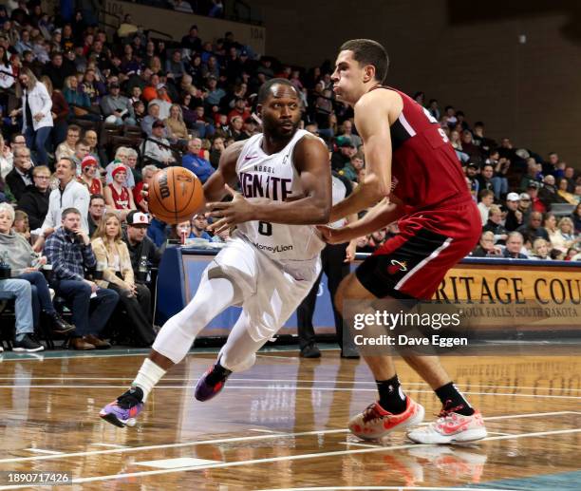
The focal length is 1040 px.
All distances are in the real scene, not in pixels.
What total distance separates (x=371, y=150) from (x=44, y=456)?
6.99 feet

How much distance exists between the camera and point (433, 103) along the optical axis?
25.8 metres

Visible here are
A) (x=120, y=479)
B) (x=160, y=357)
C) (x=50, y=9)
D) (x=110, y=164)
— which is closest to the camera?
(x=120, y=479)

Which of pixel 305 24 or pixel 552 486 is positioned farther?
pixel 305 24

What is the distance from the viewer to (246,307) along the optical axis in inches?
229

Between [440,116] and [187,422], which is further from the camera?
[440,116]

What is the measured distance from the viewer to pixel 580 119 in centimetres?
2659

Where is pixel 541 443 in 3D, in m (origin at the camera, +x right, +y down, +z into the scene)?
(1.30, 1.02, 5.40)

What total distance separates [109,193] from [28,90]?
244cm

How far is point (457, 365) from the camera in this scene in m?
10.5

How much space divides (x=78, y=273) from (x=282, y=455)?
6.90m

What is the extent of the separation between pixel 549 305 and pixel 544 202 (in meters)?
9.30

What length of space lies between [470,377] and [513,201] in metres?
10.8

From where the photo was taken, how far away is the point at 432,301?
43.7 feet

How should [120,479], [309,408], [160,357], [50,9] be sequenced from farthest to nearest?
[50,9] → [309,408] → [160,357] → [120,479]

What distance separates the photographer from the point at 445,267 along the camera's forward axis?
5.45 metres

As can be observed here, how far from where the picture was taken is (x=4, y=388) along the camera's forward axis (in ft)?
24.2

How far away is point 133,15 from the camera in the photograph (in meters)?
24.6

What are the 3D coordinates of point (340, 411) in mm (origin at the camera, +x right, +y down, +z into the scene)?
(316, 1052, 6605)

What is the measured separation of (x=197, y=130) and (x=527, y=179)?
895 cm

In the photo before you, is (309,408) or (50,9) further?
(50,9)

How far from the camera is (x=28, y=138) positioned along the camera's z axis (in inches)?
592

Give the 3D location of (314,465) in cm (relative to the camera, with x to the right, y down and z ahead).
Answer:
(11, 97, 459)
